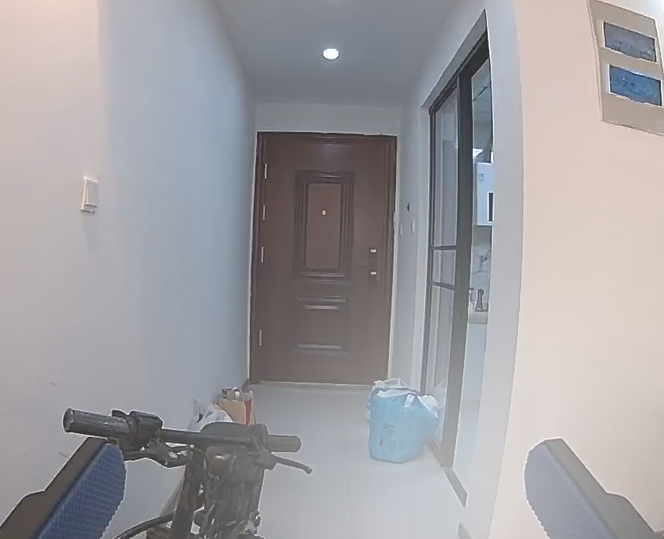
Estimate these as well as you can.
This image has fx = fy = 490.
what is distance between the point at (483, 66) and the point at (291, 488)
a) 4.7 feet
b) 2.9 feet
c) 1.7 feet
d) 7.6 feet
d)
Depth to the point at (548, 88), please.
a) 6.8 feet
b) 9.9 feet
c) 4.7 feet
c)
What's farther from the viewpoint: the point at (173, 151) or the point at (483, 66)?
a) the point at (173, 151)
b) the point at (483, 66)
b)
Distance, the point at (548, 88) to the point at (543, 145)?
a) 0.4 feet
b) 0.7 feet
b)
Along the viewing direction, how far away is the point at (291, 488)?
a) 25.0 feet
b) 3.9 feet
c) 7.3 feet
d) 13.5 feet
c)
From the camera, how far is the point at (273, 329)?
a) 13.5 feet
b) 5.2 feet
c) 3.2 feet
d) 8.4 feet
a)
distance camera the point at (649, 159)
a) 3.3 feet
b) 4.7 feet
b)
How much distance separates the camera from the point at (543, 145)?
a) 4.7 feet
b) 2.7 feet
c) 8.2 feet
a)
